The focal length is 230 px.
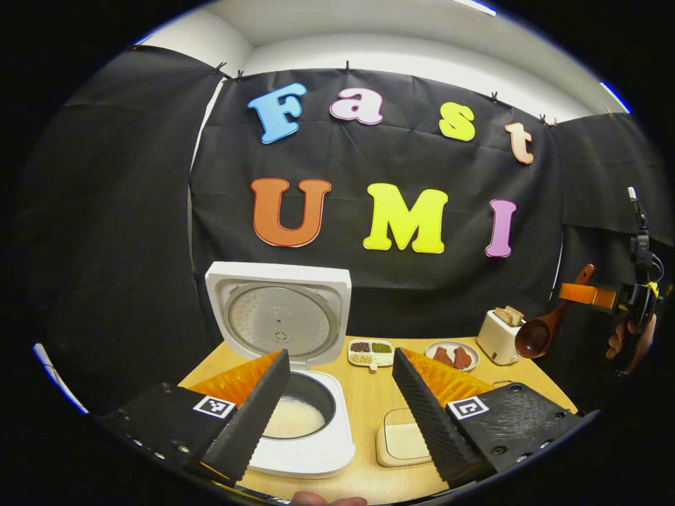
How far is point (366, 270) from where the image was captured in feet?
2.837

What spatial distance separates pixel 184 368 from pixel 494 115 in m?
1.943

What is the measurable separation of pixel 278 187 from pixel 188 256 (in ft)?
1.648

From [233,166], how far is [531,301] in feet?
5.078

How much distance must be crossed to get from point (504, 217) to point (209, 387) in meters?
1.038

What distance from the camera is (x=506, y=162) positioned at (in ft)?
2.276

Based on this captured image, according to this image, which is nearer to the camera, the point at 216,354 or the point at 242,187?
the point at 216,354

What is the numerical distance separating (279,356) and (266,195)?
2.684 feet

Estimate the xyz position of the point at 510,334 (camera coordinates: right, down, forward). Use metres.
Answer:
(0.513, 0.279, 0.481)

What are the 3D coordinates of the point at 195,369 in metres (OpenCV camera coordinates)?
(-0.394, 0.356, 0.442)

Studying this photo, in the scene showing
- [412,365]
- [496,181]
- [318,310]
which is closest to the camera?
[412,365]

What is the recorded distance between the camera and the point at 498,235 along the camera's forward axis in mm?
759

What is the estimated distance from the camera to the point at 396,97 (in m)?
0.735

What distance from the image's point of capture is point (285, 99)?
764 mm

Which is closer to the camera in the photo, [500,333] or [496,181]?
[500,333]

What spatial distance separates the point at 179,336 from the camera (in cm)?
71.2

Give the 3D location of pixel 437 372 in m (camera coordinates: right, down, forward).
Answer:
(0.055, 0.076, 0.100)

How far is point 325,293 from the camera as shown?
32.7 cm

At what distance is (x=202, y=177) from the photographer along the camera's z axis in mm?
795

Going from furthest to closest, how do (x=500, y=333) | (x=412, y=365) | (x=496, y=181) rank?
(x=496, y=181) → (x=500, y=333) → (x=412, y=365)

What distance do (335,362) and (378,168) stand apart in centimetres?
79.7

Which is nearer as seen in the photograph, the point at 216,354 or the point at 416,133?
the point at 216,354

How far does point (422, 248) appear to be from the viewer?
0.844 meters
